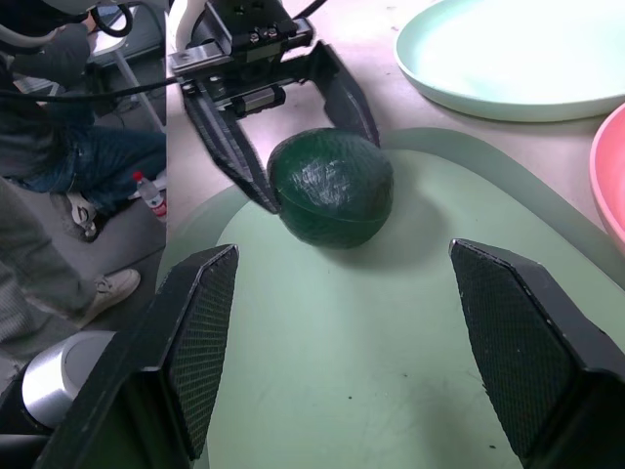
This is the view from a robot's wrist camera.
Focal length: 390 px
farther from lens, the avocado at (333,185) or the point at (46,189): point at (46,189)
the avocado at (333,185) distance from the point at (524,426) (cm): 11
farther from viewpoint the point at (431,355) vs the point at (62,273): point at (62,273)
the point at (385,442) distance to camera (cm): 14
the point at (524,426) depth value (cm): 7
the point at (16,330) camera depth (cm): 82
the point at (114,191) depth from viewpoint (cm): 113
